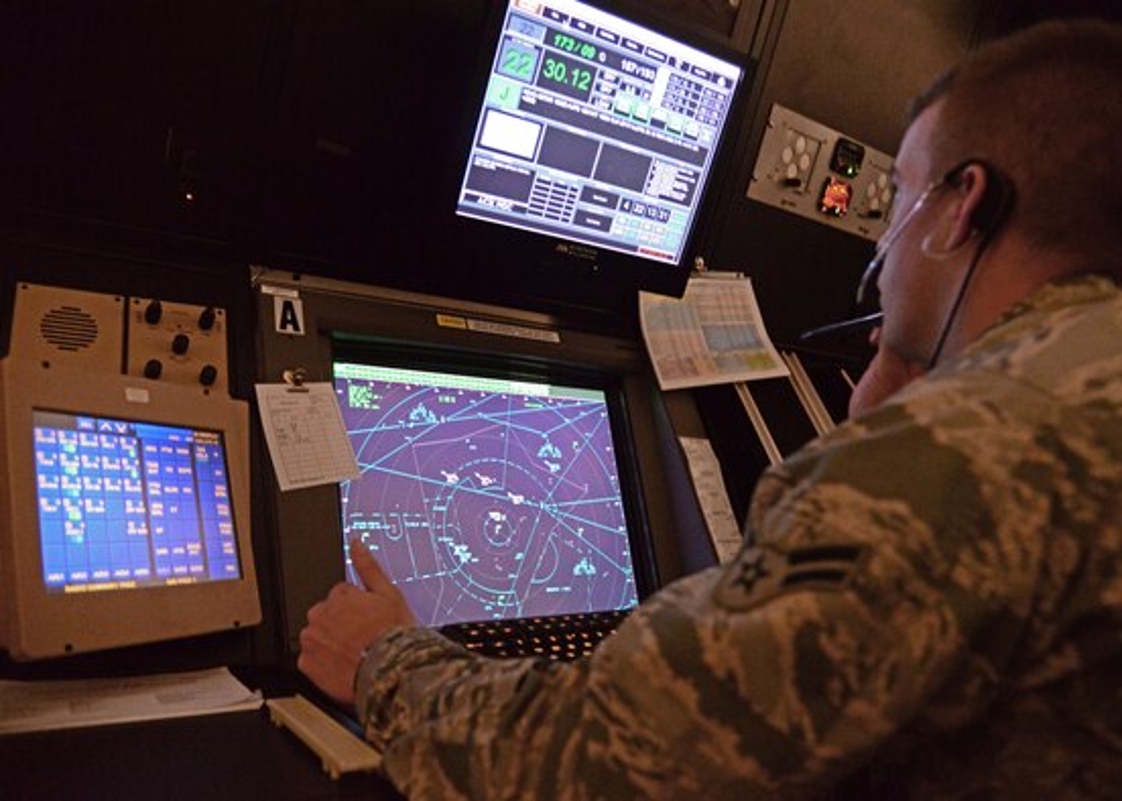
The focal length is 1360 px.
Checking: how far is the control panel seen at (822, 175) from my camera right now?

3.06 m.

